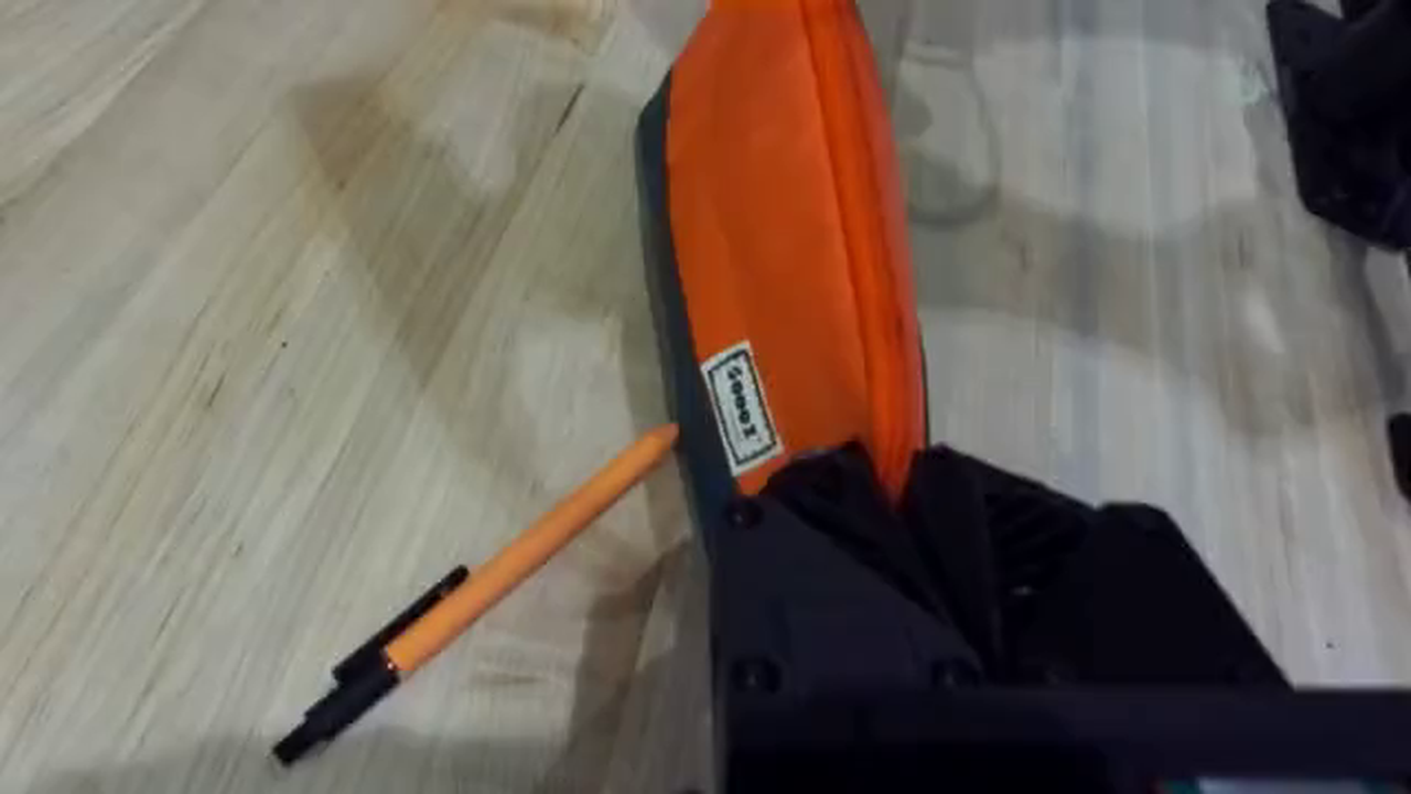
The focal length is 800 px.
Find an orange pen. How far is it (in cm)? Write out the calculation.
Location: (512, 559)
Edge pixels: (274, 752), (675, 424)
Size in the image = √((675 − 274)² + (752 − 424)²) = 518 px
Real size ≈ 14.5 cm
Depth = focal length × real size ÷ size in the image = 800 × 14.5 ÷ 518 = 22.4 cm
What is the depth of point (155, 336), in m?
0.243
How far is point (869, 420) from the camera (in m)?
0.194
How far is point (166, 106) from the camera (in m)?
0.279
